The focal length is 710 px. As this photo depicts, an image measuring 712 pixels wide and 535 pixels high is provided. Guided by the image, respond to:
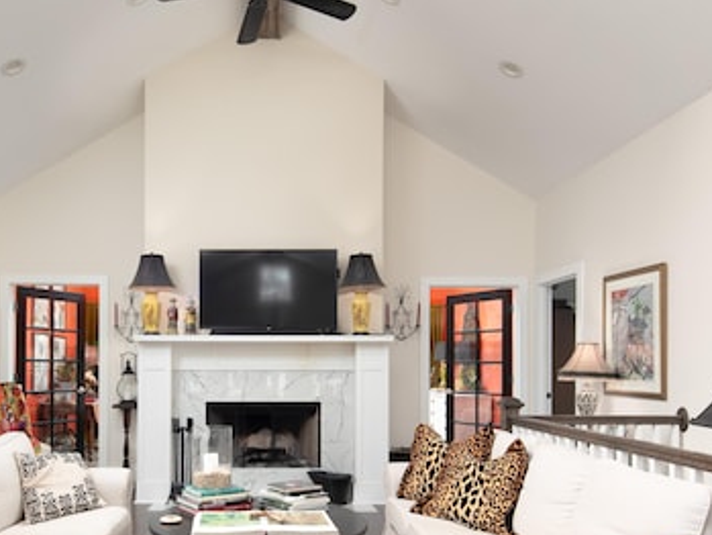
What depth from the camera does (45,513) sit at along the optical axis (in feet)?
10.3

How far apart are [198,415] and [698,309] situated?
3.77m

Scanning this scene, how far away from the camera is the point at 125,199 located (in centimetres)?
661

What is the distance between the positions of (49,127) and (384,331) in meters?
3.35

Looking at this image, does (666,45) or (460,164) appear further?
(460,164)

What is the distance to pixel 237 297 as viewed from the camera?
598cm

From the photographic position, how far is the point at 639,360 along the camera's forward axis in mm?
4851

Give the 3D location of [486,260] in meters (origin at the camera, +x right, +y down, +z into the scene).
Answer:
(1.19, -0.06, 6.88)

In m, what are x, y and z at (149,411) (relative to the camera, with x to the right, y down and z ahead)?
(-1.71, 1.19, 5.70)

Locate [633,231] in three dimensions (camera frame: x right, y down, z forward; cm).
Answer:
(182, -23, 504)

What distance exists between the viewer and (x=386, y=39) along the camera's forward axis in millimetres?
5648

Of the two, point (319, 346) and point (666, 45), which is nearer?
point (666, 45)

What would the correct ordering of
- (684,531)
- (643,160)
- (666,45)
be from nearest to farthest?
(684,531), (666,45), (643,160)

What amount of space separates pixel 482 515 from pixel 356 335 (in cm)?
282

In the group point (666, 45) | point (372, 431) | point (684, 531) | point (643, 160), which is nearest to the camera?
point (684, 531)

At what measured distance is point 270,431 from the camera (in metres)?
6.23

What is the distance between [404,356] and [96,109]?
139 inches

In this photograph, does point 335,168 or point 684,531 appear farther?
point 335,168

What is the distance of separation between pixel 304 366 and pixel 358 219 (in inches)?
53.2

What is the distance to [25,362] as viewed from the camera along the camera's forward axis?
6605mm

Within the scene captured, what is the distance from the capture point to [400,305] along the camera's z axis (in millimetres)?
6719

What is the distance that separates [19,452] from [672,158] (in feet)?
13.3

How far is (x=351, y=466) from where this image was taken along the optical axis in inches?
237
